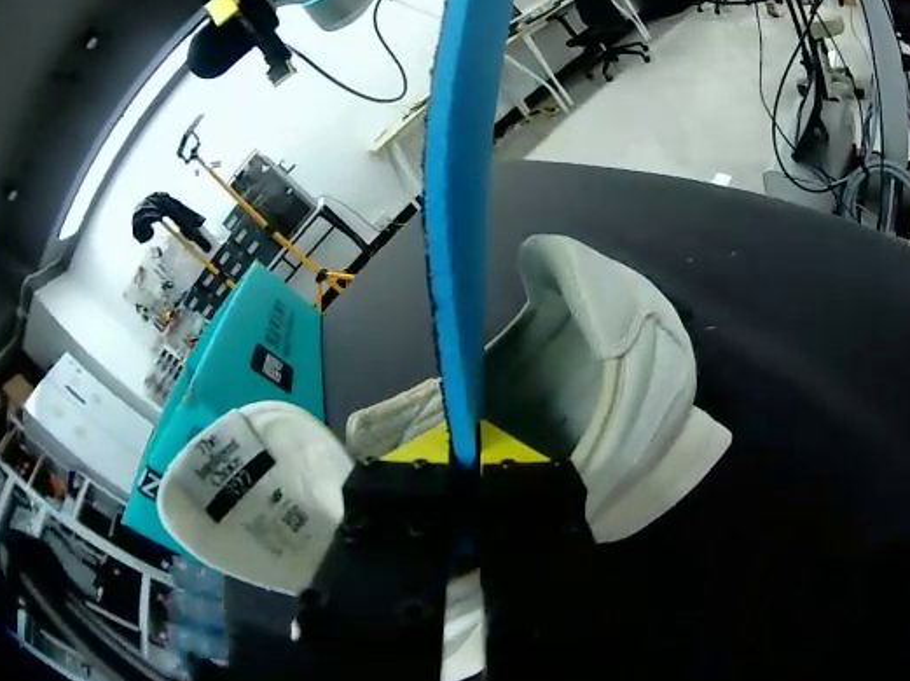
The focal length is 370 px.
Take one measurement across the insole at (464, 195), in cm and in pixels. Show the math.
Physical size ≈ 1.5 cm
Endpoints: (423, 192), (490, 197)
Size in pixels = √((490 - 423)² + (197 - 192)²) = 67 px
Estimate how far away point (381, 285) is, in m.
0.526
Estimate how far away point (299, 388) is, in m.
0.389
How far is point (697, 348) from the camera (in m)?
0.169
